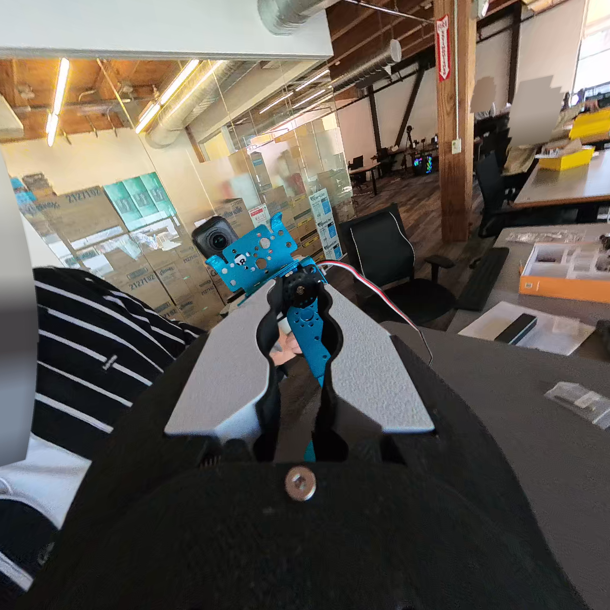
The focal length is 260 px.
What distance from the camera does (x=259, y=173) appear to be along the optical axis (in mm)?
2755

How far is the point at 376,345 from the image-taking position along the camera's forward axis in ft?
0.293

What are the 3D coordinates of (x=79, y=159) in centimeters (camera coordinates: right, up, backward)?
(-299.6, 194.0, -340.1)

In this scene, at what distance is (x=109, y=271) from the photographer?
1931mm

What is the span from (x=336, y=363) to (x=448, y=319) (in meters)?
2.290

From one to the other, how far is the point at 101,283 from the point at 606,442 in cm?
68.0

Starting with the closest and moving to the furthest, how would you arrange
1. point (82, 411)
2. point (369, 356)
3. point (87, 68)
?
point (369, 356)
point (82, 411)
point (87, 68)

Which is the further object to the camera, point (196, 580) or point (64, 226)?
point (64, 226)

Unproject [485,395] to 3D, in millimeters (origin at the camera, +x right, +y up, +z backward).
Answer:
(269, -134, -380)

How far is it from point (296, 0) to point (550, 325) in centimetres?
317.4

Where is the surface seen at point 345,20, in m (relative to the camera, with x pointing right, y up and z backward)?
(0.656, 4.644, -4.178)

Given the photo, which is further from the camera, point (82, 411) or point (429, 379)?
point (82, 411)

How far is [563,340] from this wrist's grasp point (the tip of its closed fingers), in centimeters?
106.9

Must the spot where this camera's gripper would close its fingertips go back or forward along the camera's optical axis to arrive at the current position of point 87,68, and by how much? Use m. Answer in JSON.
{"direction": "forward", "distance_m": 2.764}

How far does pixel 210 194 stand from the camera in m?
2.408

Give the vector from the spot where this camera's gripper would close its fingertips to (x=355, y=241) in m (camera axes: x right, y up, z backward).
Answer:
(0.349, 0.427, -1.625)

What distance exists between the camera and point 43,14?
1.456 metres

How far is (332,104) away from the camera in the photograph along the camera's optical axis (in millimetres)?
3354

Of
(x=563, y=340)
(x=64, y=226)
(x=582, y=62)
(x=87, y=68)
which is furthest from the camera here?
(x=582, y=62)

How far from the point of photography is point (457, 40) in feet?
7.661

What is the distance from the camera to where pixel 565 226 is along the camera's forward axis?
1.399 m

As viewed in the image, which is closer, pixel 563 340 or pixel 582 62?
pixel 563 340

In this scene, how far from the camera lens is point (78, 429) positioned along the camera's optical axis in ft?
0.889

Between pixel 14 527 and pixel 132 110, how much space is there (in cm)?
436.3

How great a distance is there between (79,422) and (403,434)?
0.353 m

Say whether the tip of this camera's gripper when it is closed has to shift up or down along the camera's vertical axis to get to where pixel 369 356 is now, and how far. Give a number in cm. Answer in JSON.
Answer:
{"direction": "down", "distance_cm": 3.0}

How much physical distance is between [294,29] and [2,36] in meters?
2.382
